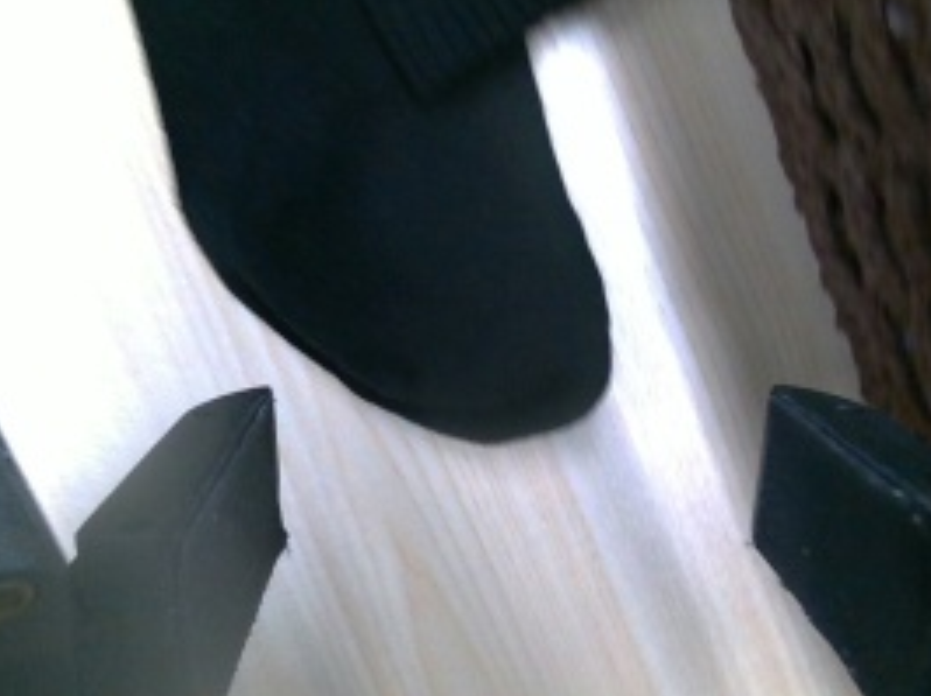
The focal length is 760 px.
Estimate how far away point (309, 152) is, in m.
0.15
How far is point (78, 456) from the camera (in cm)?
16.5
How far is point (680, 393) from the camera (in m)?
0.16
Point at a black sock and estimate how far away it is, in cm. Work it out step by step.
Location: (383, 215)
Endpoints: (188, 218), (561, 182)
Size in pixels = √((561 - 188)² + (218 - 182)²) = 375 px
True size ≈ 7.6 cm
Distance = focal length · true size / size in pixels = 760 · 7.6 / 375 = 15.4 cm
